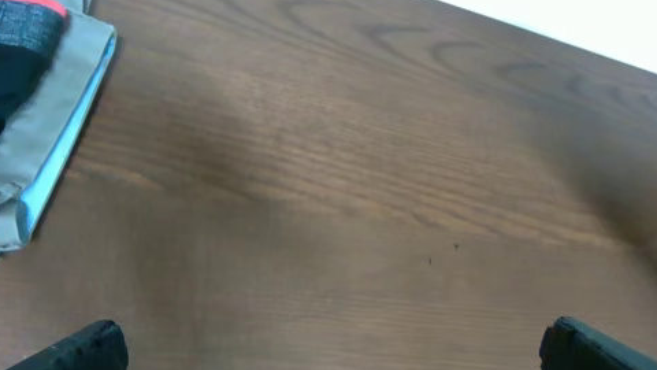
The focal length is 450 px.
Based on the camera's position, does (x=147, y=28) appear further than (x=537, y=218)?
No

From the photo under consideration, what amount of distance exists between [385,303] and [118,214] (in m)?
0.240

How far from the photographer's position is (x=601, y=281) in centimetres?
51.2

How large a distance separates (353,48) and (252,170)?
0.213 metres

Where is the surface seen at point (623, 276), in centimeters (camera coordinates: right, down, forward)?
(35.9, 11.1, 52.8)

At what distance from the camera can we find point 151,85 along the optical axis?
417mm

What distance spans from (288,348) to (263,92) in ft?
0.818

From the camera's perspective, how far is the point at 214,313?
0.351 meters

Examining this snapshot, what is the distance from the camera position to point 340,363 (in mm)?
368

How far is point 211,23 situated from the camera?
0.472 m

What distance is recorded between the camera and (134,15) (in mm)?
443

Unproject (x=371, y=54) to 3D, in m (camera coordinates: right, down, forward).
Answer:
(0.052, -0.158, 0.536)

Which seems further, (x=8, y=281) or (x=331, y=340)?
(x=331, y=340)

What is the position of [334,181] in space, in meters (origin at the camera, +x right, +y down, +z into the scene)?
(0.006, -0.003, 0.442)

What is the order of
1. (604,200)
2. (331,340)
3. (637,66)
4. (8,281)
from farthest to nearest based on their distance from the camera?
1. (637,66)
2. (604,200)
3. (331,340)
4. (8,281)

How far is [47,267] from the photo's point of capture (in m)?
0.324

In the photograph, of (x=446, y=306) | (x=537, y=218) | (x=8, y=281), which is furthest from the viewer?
(x=537, y=218)

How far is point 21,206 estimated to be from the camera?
0.306 m

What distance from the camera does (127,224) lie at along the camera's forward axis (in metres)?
0.357

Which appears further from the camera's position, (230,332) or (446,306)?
(446,306)

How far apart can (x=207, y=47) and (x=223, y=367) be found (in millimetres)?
307

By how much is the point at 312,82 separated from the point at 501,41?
12.84 inches
